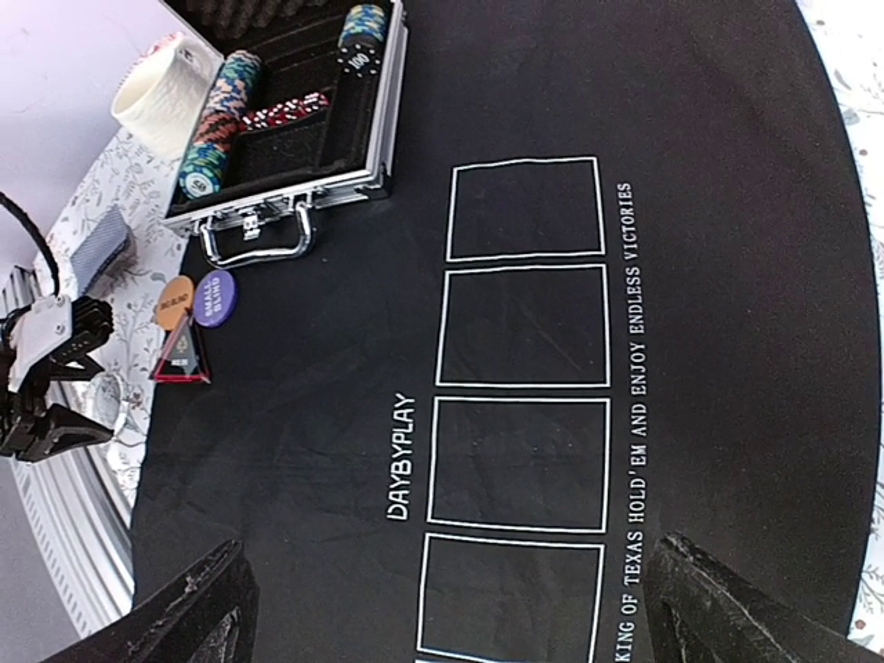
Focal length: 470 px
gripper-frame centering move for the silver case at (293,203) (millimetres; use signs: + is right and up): [-104, 35]
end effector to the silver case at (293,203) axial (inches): 10
